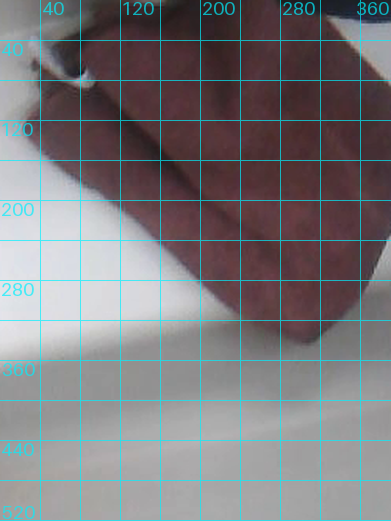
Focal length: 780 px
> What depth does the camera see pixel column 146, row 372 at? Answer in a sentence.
Pixel column 146, row 372 has a depth from the camera of 38.9 centimeters.
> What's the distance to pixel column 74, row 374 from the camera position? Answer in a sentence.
By my estimate, pixel column 74, row 374 is 38.8 centimeters from the camera.
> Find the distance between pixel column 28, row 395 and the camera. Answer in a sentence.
The camera sees pixel column 28, row 395 at a depth of 38.8 centimeters.
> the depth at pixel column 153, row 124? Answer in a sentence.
Pixel column 153, row 124 lies at roughly 35.3 centimeters from the camera.
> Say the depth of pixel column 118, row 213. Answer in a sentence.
Pixel column 118, row 213 appears at a camera distance of 38.3 centimeters.
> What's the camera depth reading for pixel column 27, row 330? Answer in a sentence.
The distance from the camera to pixel column 27, row 330 is 38.7 centimeters.
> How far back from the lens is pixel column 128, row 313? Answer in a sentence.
The distance between the camera and pixel column 128, row 313 comes out to 38.6 centimeters.
